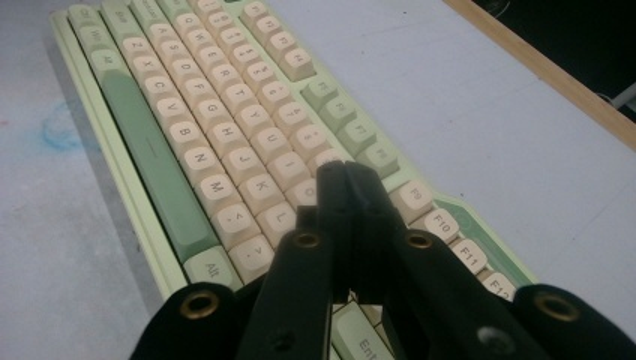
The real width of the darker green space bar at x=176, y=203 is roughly 0.7 inches.
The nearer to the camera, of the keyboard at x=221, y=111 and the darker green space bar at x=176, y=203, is the darker green space bar.
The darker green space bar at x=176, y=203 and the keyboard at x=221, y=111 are 2.3 inches apart.
